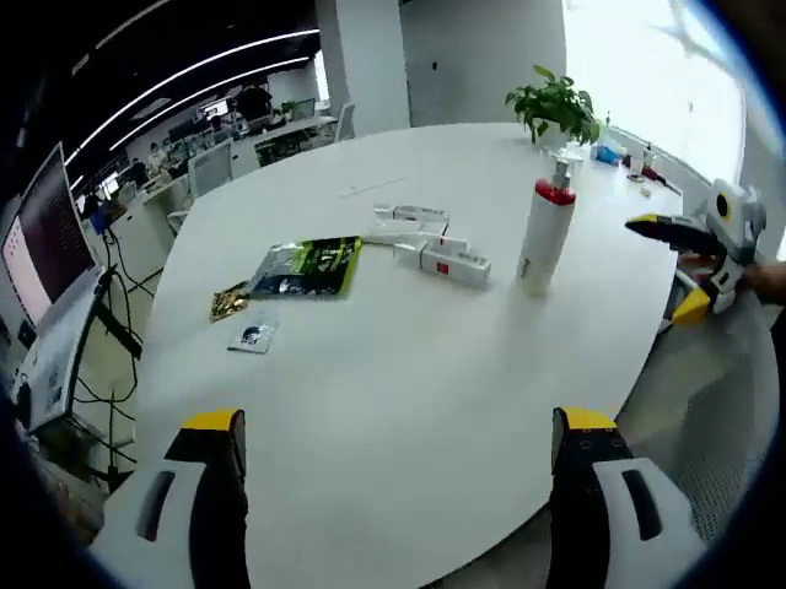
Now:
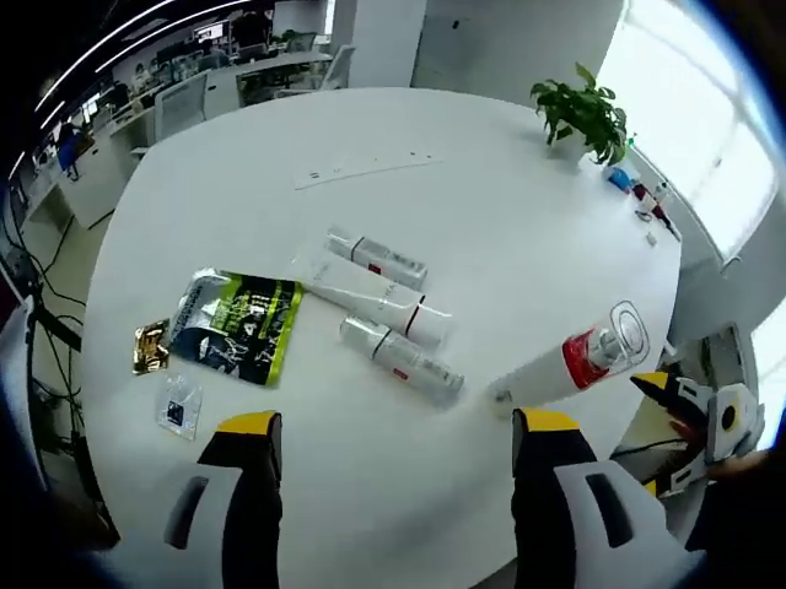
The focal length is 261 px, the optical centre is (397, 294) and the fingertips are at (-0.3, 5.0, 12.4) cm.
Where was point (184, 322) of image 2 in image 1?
[264, 275]
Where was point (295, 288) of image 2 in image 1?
[355, 240]
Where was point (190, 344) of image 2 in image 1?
[270, 286]
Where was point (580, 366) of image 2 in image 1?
[551, 192]
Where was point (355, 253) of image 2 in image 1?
[395, 213]
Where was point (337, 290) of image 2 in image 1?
[386, 234]
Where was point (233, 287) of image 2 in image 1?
[306, 250]
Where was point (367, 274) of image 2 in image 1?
[406, 222]
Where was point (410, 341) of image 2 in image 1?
[445, 246]
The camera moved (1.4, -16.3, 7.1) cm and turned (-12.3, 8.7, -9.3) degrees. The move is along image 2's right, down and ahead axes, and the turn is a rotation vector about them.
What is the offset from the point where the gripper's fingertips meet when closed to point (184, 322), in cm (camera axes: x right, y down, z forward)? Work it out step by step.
Match in image 1: (264, 275)
Lens distortion: too large to triangulate
Depth by eye ≈ 22.5 cm
Right of the camera ≈ -24.7 cm
Down from the camera ≈ 3.2 cm
From the fingertips = (right, down, depth) − fingertips = (-24.7, 3.2, 22.5) − (-0.3, 5.0, 12.4) = (-24.4, -1.8, 10.1) cm
Between the fingers? no
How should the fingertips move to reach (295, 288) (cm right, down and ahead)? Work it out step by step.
Match in image 1: (355, 240)
Lens distortion: small
Without the rotation = (355, 240) rotated by (12.3, -8.7, 9.3) degrees = (324, 164)
Parallax in y = 164 − 288 = -124 px
Pixels from centre = 164 − 294 = -130 px
Depth = (focal length × move down − pixels from centre × move ahead) ÷ parallax = (261 × (-16.3) − (-130) × 7.1) ÷ (-124) = (-4254.3 − (-923)) ÷ (-124) = -3331.3 ÷ (-124) = 26.9 cm
Right of the camera ≈ -11.2 cm
Down from the camera ≈ -0.6 cm
From the fingertips = (right, down, depth) − fingertips = (-11.2, -0.6, 26.9) − (-0.3, 5.0, 12.4) = (-10.9, -5.6, 14.5) cm
Between the fingers? no
